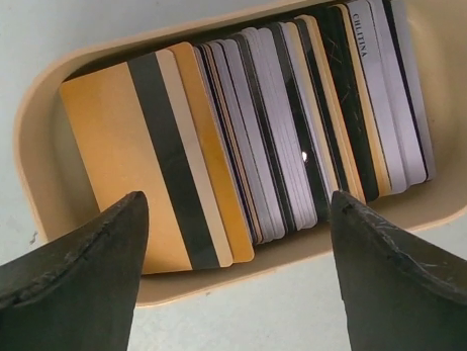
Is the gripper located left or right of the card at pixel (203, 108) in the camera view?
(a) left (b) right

(b)

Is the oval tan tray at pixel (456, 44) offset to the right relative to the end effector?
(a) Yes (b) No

(a)

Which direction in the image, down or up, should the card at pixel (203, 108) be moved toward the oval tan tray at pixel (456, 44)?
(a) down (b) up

(b)

